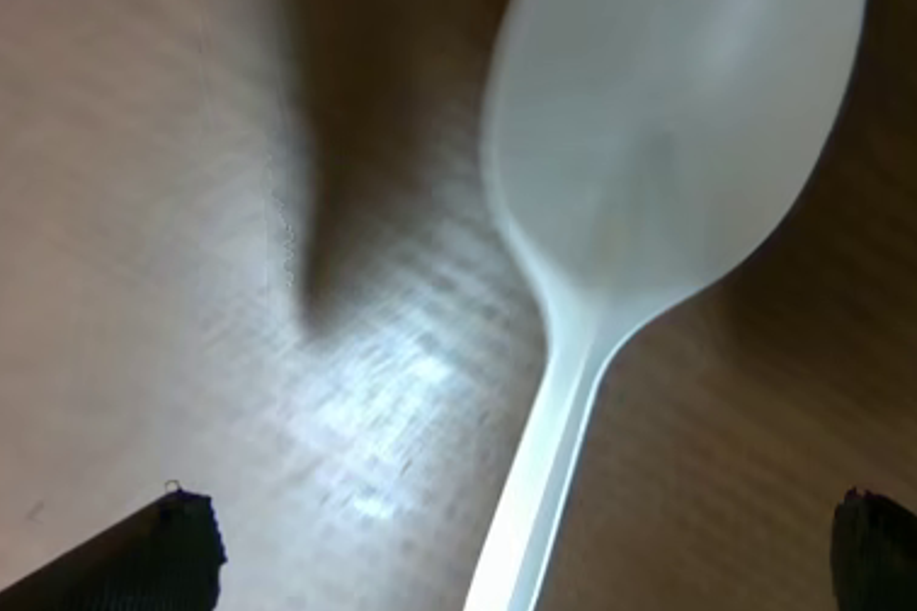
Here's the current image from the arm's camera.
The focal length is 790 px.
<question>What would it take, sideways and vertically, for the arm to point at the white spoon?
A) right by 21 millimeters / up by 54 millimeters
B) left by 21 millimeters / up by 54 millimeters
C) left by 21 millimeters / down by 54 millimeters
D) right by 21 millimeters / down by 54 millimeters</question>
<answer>A</answer>
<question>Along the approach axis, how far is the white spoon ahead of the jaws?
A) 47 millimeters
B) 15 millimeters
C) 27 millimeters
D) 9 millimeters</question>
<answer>C</answer>
